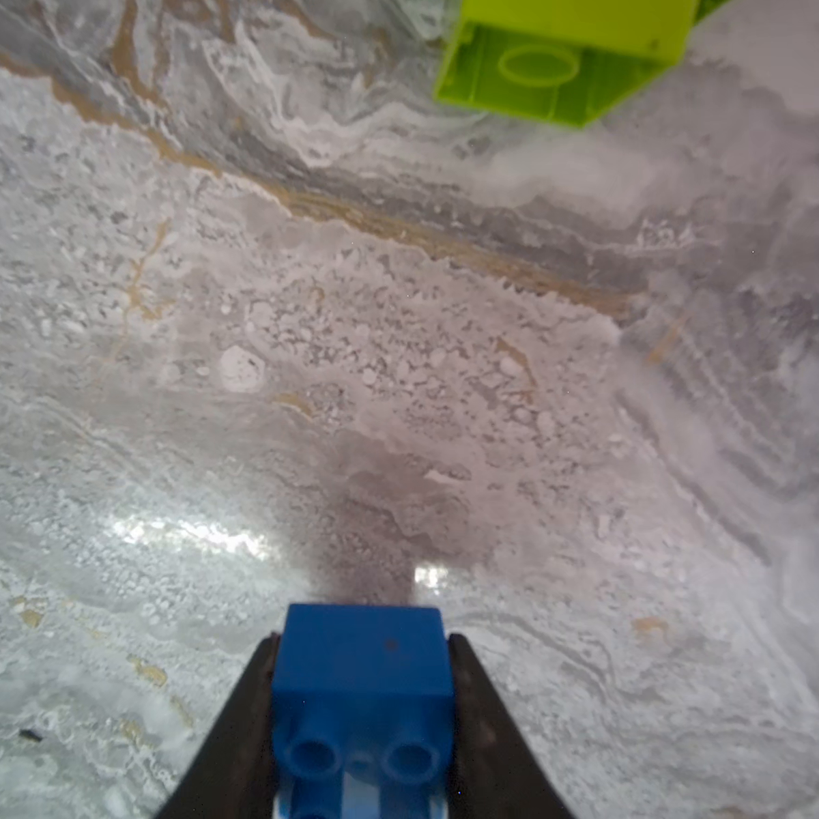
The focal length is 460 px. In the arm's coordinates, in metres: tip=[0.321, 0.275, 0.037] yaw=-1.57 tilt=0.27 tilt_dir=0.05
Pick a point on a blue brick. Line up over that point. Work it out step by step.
Blue brick: pixel (362, 669)
Spot straight below the gripper: (359, 662)
Gap right in the picture ≈ 0.001 m
Gap up in the picture ≈ 0.011 m
Picture right, in the arm's axes = (cos(yaw), sin(yaw)) = (cos(-1.57), sin(-1.57)) = (0.001, -1.000)
Picture up, in the arm's axes = (-sin(yaw), cos(yaw)) = (1.000, 0.001)
Move = gap right · picture right + gap up · picture up = 0.001 · (0.001, -1.000) + 0.011 · (1.000, 0.001) = (0.011, -0.001) m
New position = tip + move = (0.321, 0.275) + (0.011, -0.001) = (0.332, 0.274) m
Distance to move = √(0.011² + (-0.001)²) = 0.011 m
Lined up to begin with (within 0.02 m)? 0.011 < 0.02, so yes
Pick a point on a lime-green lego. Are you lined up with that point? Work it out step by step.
Lime-green lego: pixel (549, 61)
Spot straight below the gripper: (359, 662)
Gap right in the picture ≈ 0.032 m
Gap up in the picture ≈ 0.106 m
Picture right, in the arm's axes = (cos(yaw), sin(yaw)) = (cos(-1.57), sin(-1.57)) = (0.001, -1.000)
Picture up, in the arm's axes = (-sin(yaw), cos(yaw)) = (1.000, 0.001)
Move = gap right · picture right + gap up · picture up = 0.032 · (0.001, -1.000) + 0.106 · (1.000, 0.001) = (0.106, -0.032) m
New position = tip + move = (0.321, 0.275) + (0.106, -0.032) = (0.427, 0.243) m
Distance to move = √(0.106² + (-0.032)²) = 0.111 m
Lined up (within 0.02 m)? 0.111 ≥ 0.02, so no
